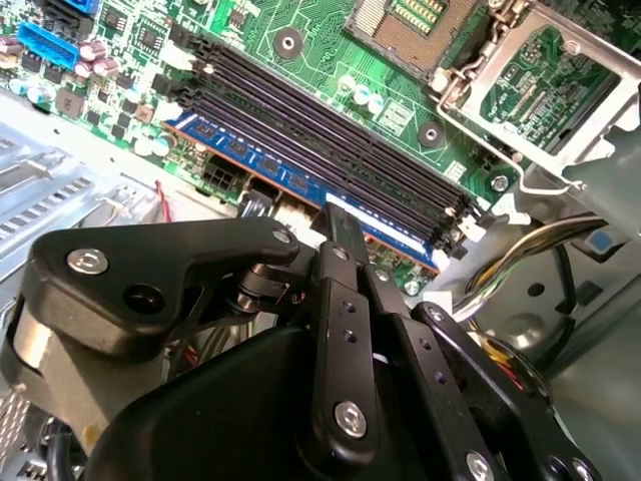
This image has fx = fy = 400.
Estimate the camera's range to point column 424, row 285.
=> Roughly 22.5 cm from the viewpoint.
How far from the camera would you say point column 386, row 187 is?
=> Approximately 19.6 cm.
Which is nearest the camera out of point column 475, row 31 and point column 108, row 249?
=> The closer one is point column 108, row 249.
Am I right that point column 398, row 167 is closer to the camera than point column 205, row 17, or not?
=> No.
